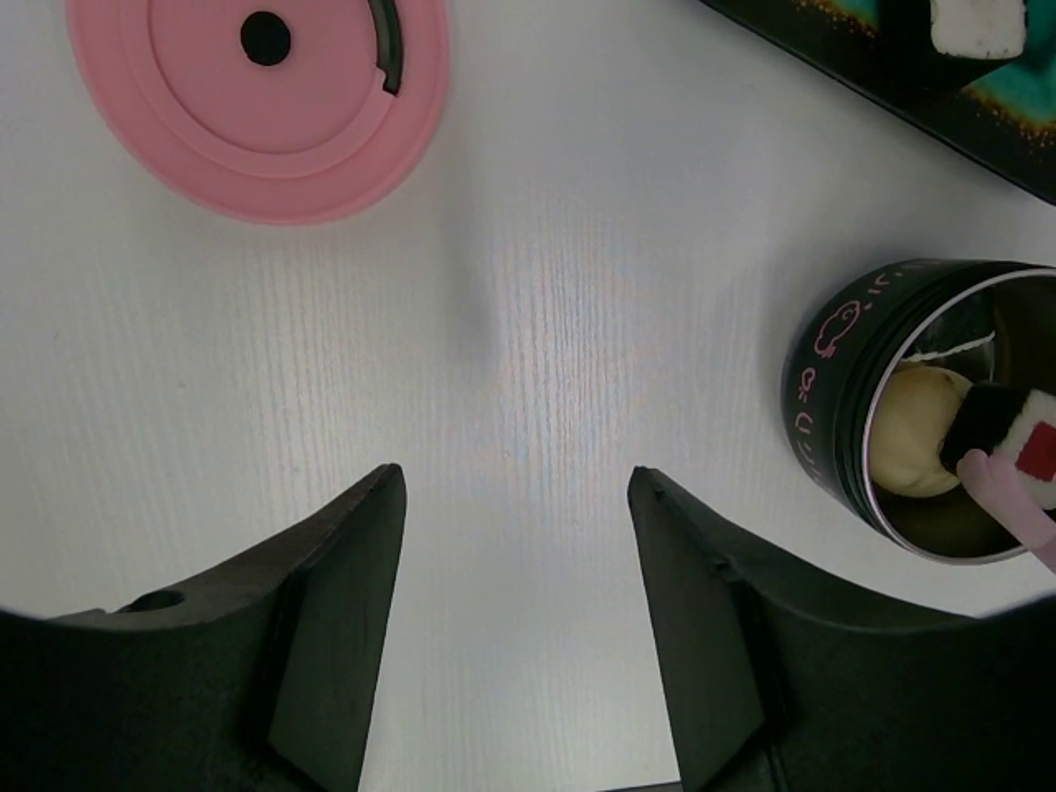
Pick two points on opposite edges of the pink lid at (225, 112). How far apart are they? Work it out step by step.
Real span: about 11.3 cm
Edges: (101, 112), (439, 112)
Span in the image = 439 - 101 = 338 px
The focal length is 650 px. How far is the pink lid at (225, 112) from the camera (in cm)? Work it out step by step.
Distance = focal length * real span / span in the image = 650 * 11.3 / 338 = 21.7 cm
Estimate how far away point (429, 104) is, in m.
0.231
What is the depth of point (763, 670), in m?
0.072
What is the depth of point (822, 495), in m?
0.311
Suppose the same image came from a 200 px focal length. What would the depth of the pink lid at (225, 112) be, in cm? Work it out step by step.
Distance = focal length * real span / span in the image = 200 * 11.3 / 338 = 6.7 cm
